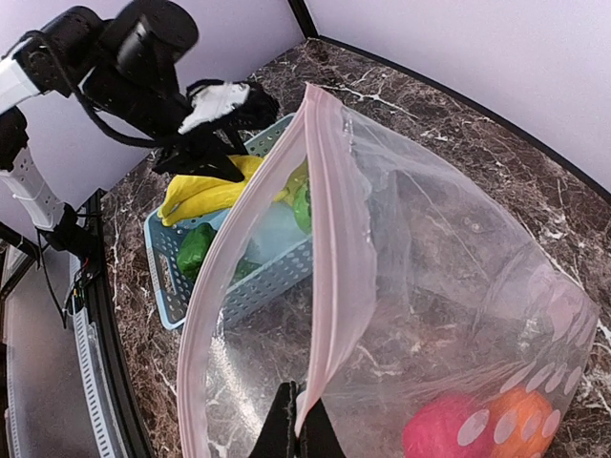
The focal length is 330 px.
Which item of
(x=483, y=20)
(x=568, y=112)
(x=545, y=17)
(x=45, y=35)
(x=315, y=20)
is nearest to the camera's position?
(x=45, y=35)

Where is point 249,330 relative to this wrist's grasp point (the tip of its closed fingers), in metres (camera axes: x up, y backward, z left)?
(-0.080, -0.319, 0.062)

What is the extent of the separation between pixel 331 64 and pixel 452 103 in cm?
29.8

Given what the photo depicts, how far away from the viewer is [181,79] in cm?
71.5

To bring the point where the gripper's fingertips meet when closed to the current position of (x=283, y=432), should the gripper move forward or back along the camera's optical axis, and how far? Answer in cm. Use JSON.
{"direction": "back", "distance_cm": 2.8}

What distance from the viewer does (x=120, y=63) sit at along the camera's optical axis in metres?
0.225

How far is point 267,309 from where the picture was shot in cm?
41.7

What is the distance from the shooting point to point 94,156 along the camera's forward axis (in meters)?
0.726

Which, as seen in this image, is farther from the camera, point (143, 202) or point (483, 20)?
point (143, 202)

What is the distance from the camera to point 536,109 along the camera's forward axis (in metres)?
0.365

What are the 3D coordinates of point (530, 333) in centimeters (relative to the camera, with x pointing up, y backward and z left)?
(-11.1, -27.7, -25.1)

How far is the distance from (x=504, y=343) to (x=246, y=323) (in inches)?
12.43

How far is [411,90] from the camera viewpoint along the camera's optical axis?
520mm

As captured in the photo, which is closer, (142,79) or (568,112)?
(142,79)

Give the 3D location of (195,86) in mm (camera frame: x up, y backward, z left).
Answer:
(153, -315, 108)

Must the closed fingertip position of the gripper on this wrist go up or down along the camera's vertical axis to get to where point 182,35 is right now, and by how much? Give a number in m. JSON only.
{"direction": "up", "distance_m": 0.211}

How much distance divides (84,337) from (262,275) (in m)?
0.431

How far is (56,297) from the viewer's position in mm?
629

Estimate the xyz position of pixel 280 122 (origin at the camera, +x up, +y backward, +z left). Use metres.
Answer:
(0.158, -0.467, 0.024)

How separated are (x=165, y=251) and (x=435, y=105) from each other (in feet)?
1.594

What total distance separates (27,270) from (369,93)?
3.490 ft

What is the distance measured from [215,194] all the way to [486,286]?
332 millimetres

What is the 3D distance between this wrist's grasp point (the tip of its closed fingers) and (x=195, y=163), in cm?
28.2

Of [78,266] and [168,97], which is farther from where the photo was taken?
[78,266]

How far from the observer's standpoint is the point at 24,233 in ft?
2.337

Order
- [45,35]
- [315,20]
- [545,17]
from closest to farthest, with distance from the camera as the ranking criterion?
[45,35], [545,17], [315,20]

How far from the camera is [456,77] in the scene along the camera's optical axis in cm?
47.5
